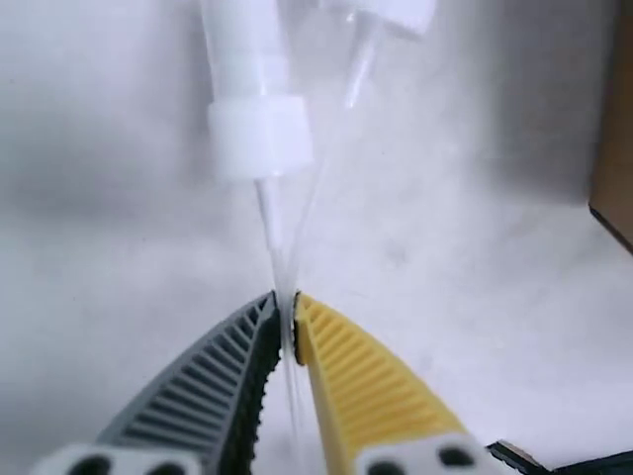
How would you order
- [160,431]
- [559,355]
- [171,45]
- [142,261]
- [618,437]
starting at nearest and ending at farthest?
1. [160,431]
2. [171,45]
3. [142,261]
4. [559,355]
5. [618,437]

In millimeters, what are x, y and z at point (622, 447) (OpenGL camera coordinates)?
(201, -137, -283)

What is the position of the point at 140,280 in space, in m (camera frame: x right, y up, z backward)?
(-0.058, -0.017, -0.157)

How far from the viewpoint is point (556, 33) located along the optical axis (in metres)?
0.115

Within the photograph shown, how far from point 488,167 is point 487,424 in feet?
0.557

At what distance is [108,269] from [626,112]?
0.162 metres

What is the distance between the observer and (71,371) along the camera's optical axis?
18.7 cm

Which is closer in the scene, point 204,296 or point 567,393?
point 204,296

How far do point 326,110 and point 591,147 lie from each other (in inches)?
3.22

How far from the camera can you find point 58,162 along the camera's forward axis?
128 mm

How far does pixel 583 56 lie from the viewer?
11.9 centimetres

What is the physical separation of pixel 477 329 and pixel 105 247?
0.149m

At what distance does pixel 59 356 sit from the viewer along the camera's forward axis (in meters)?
0.180

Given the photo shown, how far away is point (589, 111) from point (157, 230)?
0.134 meters

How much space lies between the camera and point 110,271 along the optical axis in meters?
0.153

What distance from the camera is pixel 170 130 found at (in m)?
0.125

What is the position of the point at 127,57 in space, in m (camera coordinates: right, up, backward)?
(-0.045, 0.044, -0.113)

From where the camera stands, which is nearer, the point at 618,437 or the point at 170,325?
the point at 170,325

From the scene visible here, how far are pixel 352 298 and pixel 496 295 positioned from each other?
0.189ft

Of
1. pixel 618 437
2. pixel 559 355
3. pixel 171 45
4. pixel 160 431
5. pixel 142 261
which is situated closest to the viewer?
pixel 160 431

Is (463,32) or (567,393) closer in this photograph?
(463,32)

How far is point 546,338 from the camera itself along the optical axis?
0.651ft

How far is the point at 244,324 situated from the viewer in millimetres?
117
